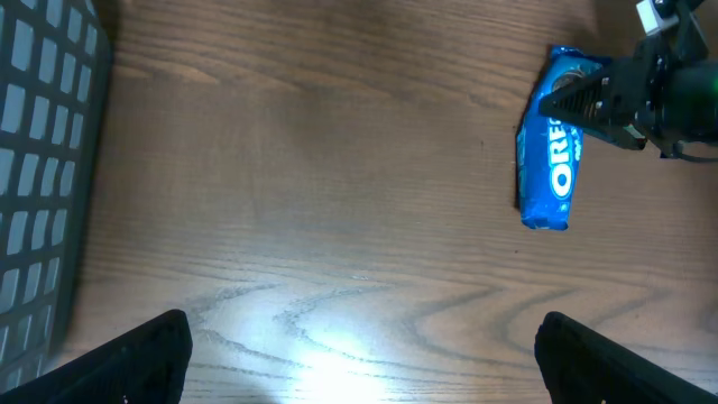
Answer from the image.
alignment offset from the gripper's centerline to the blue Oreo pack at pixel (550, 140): 18.0 cm right and 2.7 cm down
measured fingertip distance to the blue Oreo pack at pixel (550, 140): 32.3 cm
